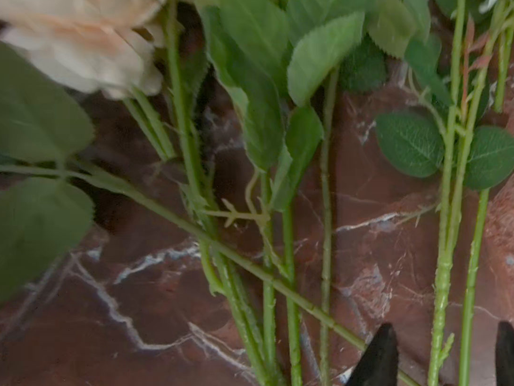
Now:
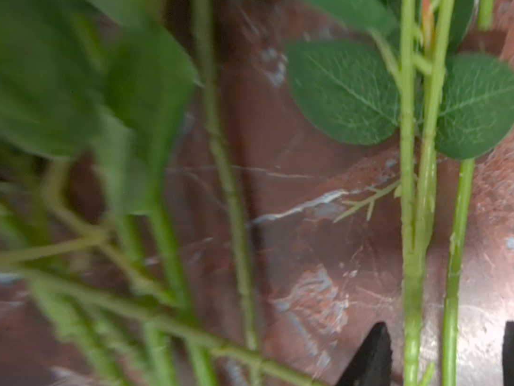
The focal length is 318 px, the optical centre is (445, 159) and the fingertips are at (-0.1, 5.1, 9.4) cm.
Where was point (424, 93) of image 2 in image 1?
[458, 148]
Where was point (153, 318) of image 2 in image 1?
[274, 281]
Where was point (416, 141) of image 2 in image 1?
[452, 177]
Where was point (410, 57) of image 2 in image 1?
[453, 126]
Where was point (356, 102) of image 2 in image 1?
[415, 150]
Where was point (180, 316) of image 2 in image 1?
[288, 284]
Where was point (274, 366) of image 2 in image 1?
[342, 329]
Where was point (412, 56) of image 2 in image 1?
[454, 125]
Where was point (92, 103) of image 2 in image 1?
[280, 142]
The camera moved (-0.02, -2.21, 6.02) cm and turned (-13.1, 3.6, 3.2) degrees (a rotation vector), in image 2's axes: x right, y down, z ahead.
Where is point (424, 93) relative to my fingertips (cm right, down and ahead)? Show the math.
Match in image 1: (458, 148)
Lens distortion: small, but non-square pixels can throw off triangulation
Depth by eye ≈ 10.4 cm
Right of the camera ≈ -0.7 cm
Down from the camera ≈ -2.0 cm
From the fingertips = (right, down, depth) - fingertips = (-0.7, -2.0, 10.4) - (-0.1, 5.1, 9.4) = (-0.6, -7.1, 1.0) cm
Between the fingers? no
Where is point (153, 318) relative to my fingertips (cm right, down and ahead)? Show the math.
Match in image 1: (274, 281)
Lens distortion: small
With the camera's turn undone = (274, 281) rotated by (13.1, -3.6, -3.2) degrees = (264, 215)
Shift in x = 264 - 153 = 111 px
Pixels from centre = 264 - 445 = -181 px
Depth = (focal length × move right - pixels from centre × move ahead) / shift = (318 × (-0.02) - (-181) × 6.02) / 111 = (-6.36 - (-1089.62)) / 111 = 1083.26 / 111 = 9.8 cm
Right of the camera ≈ -9.1 cm
Down from the camera ≈ 4.6 cm
From the fingertips = (right, down, depth) - fingertips = (-9.1, 4.6, 9.8) - (-0.1, 5.1, 9.4) = (-9.0, -0.5, 0.4) cm
Between the fingers? no
